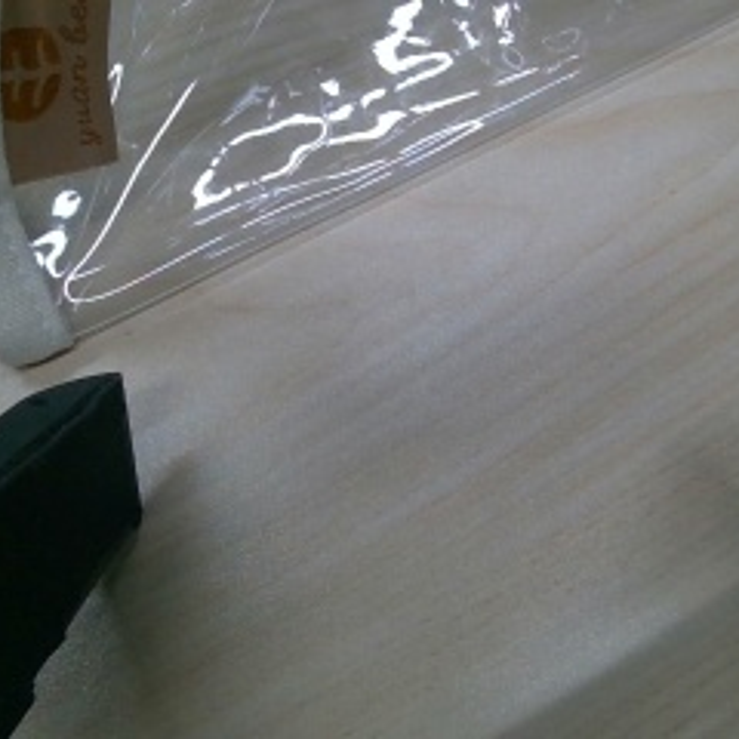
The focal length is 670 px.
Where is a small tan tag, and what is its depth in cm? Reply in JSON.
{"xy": [60, 137], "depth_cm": 9.8}
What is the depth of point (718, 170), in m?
0.13
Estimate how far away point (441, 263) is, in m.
0.12
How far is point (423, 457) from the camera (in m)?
0.10
